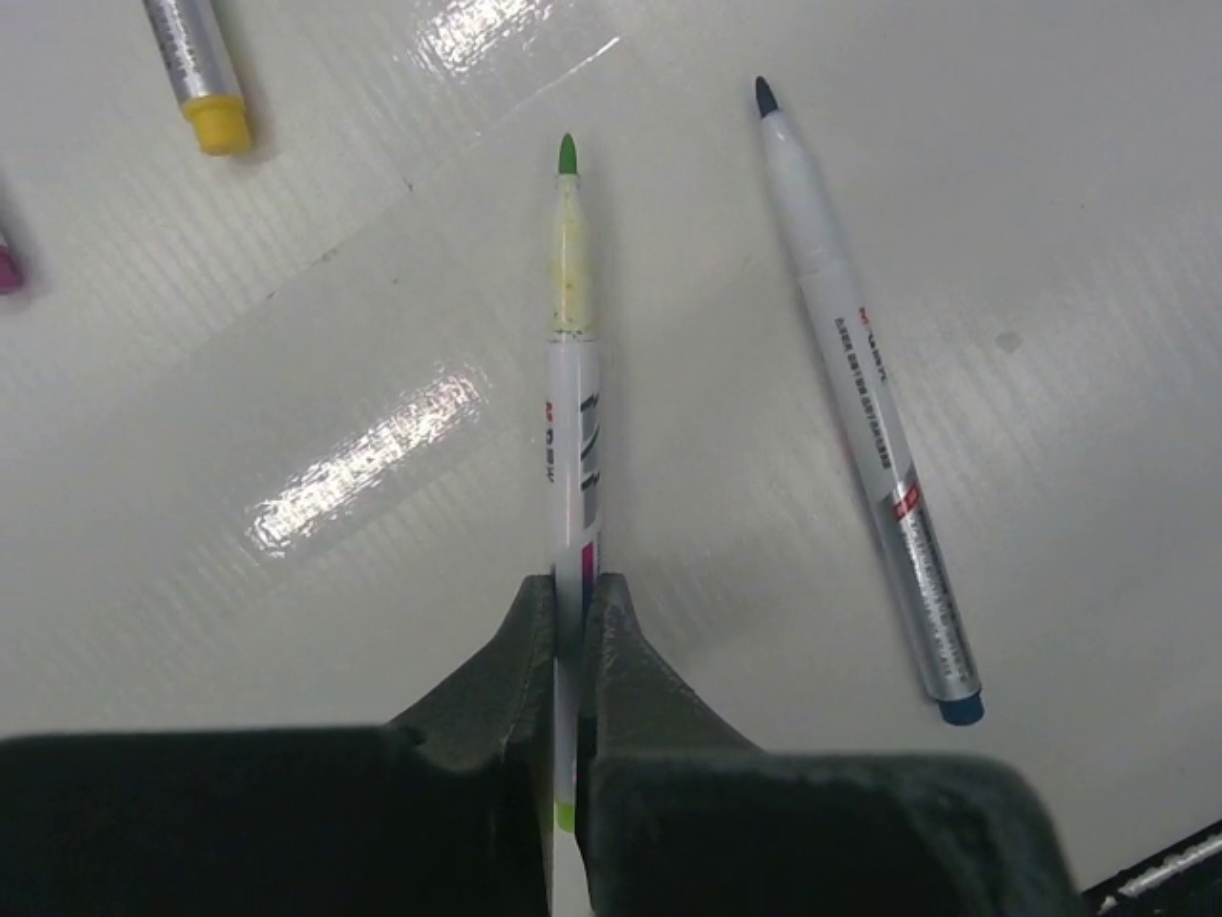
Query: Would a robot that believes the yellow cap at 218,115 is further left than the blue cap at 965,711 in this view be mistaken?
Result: No.
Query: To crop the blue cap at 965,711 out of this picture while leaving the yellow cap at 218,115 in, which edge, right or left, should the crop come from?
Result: Right.
